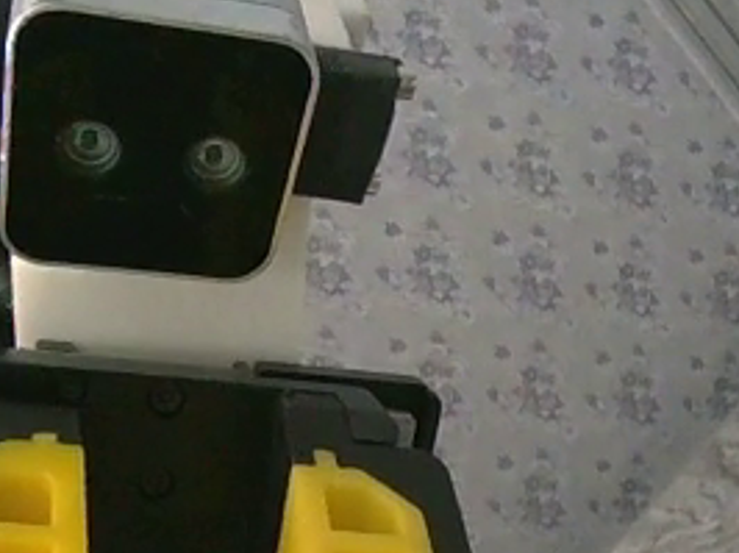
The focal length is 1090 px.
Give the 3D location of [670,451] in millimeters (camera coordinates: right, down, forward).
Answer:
(241, 142, 881)

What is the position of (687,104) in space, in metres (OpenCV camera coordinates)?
(0.246, -0.131, 0.894)

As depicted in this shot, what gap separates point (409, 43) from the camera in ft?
2.693

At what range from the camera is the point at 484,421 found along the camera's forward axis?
83.1 cm

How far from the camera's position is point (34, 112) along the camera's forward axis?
0.153m

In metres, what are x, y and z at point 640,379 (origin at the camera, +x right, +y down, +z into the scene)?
(0.213, 0.083, 0.875)

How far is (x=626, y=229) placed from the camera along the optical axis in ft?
2.871

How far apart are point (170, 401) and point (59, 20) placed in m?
0.059

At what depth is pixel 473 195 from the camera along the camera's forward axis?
83.4 centimetres

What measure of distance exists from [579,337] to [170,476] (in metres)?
0.718

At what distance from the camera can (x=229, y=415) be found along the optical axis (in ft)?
0.561

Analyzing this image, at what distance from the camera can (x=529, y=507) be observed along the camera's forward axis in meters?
0.840

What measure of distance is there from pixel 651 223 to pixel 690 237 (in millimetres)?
37

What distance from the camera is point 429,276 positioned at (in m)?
0.821

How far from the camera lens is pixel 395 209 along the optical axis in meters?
0.814
